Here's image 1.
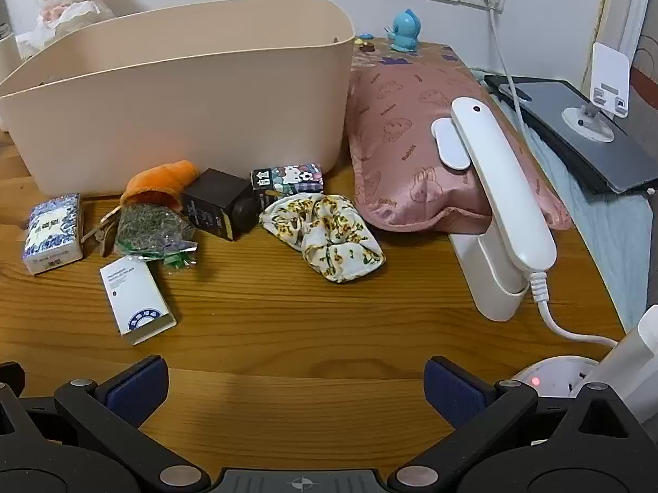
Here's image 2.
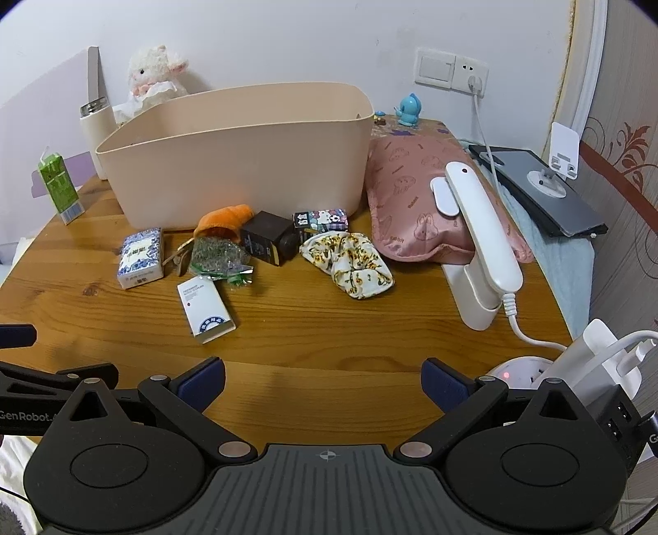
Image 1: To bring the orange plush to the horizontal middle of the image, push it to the right.
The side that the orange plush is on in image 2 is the left.
